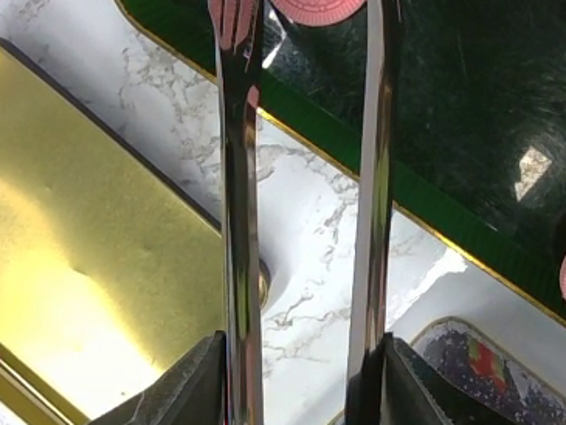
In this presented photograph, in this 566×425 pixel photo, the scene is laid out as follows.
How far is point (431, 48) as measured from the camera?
0.231 metres

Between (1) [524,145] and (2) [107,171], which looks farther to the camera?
(2) [107,171]

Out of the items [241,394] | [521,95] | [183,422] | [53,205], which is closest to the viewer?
[183,422]

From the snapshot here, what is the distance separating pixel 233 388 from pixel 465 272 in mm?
153

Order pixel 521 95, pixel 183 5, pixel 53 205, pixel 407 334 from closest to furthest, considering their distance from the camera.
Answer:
1. pixel 521 95
2. pixel 183 5
3. pixel 407 334
4. pixel 53 205

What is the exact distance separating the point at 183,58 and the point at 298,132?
52mm

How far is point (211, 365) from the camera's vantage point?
0.125m

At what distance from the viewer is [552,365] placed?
0.258m

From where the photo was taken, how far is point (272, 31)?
0.246 m

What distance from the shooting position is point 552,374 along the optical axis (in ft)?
0.850

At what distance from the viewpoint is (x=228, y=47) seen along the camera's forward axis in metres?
0.154

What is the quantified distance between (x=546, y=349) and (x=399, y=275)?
0.073 m

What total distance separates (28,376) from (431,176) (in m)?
0.253

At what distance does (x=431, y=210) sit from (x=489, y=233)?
2.7 cm

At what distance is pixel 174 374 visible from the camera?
4.56 inches

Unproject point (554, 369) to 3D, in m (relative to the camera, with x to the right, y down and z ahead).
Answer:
(0.121, 0.070, 0.258)

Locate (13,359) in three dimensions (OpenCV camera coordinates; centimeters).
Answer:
(-15.3, 8.3, 34.3)

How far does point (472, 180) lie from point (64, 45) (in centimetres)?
18.5

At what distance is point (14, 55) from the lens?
0.269 metres

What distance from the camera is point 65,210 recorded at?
30.1cm

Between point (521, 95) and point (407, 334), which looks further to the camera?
point (407, 334)

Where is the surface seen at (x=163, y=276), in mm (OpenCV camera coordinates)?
(-58, 32, 297)
